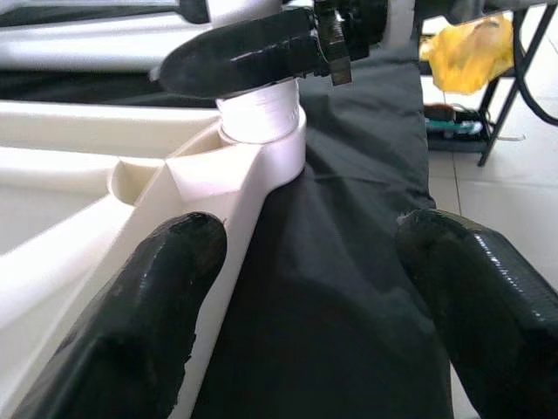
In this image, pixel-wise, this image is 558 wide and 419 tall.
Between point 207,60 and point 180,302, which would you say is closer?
point 180,302

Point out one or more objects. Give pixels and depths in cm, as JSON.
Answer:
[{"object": "yellow bag", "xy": [466, 49], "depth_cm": 84.2}]

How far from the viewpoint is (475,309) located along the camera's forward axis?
6.8 cm

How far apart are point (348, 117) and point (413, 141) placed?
0.054 meters

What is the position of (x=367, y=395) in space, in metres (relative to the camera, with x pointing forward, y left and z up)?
(0.142, -0.035, -0.075)

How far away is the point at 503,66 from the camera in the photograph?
33.19 inches

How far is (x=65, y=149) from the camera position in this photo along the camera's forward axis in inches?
9.55

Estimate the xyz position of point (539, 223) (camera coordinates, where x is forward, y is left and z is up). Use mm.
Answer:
(879, -646, -36)

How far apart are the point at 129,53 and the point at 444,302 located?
1.136 feet

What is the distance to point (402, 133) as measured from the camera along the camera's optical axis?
254 millimetres

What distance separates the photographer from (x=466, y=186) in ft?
3.218

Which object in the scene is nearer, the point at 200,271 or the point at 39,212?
the point at 200,271

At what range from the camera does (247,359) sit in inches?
6.05

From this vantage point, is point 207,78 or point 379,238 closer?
point 207,78

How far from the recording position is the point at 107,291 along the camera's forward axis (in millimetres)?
63

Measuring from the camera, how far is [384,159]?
23.7cm

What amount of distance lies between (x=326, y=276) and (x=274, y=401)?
0.064m

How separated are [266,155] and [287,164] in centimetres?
1.7
